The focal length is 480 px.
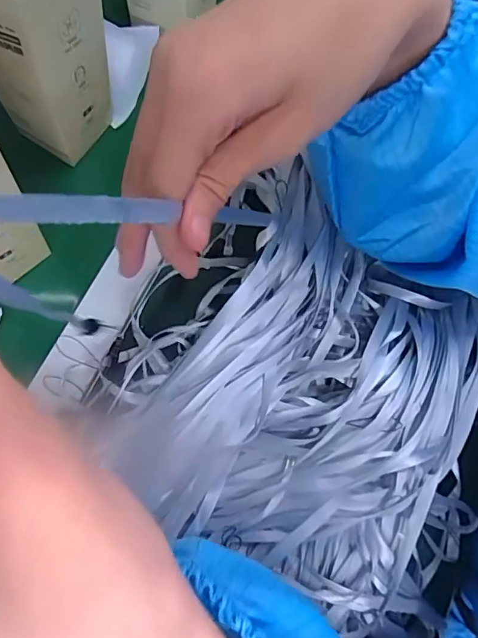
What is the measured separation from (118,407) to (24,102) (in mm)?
241

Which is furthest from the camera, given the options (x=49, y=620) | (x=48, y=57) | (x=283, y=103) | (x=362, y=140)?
(x=48, y=57)

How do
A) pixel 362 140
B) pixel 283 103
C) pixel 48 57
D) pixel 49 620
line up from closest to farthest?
pixel 49 620, pixel 283 103, pixel 362 140, pixel 48 57

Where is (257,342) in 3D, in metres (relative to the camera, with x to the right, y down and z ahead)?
(0.010, 0.015, 0.321)

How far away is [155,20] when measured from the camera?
0.433 m

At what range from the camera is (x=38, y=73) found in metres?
0.312

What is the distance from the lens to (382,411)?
0.323 meters

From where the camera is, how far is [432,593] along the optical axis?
0.350 metres

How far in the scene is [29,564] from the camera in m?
0.083

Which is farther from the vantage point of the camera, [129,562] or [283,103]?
[283,103]

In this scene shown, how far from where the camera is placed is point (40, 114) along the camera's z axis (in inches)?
14.01

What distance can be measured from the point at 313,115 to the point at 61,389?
271 millimetres

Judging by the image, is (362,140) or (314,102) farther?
(362,140)

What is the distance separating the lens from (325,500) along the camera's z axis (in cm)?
31.7

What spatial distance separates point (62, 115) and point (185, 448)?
267 millimetres

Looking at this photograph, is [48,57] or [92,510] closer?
[92,510]

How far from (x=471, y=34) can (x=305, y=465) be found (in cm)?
24.6

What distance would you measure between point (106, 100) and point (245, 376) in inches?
10.18

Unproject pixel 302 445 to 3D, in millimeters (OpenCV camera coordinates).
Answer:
(40, 83, 325)

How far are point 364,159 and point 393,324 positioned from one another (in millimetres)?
146

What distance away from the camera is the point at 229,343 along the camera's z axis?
31.7cm

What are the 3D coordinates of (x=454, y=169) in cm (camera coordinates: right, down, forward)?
(12.2, -8.6, 28.9)

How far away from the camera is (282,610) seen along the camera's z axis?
17.9 cm
